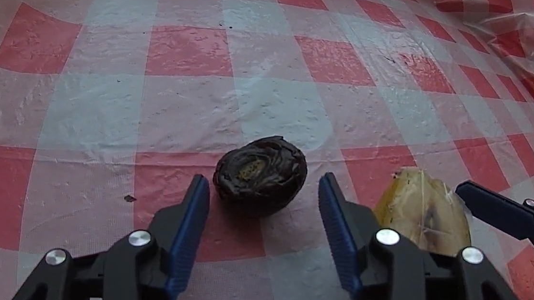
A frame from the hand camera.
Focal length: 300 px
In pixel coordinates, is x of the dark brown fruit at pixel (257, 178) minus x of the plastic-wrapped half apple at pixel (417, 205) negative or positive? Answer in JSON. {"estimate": "negative"}
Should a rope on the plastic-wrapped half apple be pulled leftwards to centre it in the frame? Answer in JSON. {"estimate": "yes"}
